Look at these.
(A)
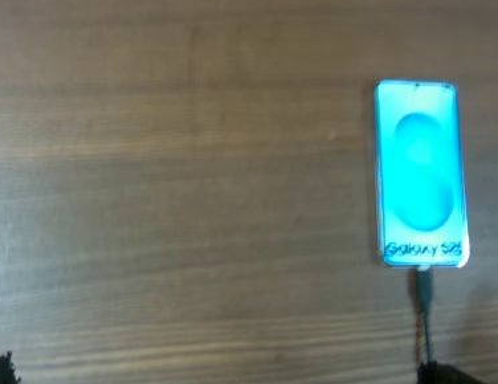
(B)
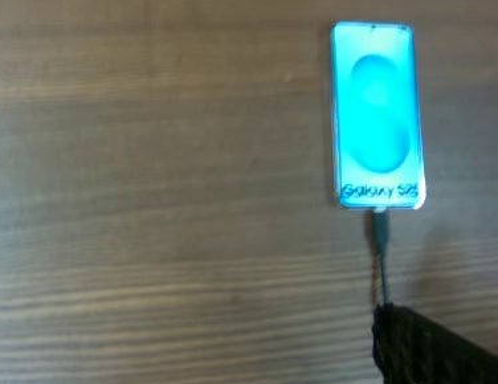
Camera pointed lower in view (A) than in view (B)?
no

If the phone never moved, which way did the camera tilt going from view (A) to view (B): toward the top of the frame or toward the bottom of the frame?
toward the bottom of the frame

